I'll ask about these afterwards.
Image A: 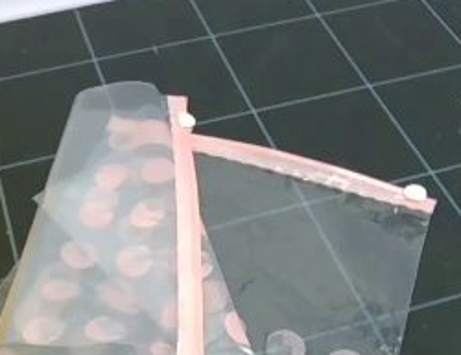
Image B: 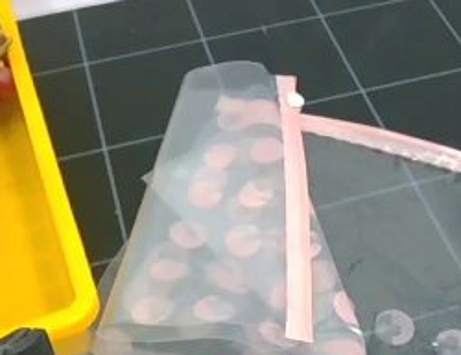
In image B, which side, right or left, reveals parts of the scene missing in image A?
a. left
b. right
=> a
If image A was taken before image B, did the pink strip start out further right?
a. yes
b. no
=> b
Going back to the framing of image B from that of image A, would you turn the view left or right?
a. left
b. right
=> a
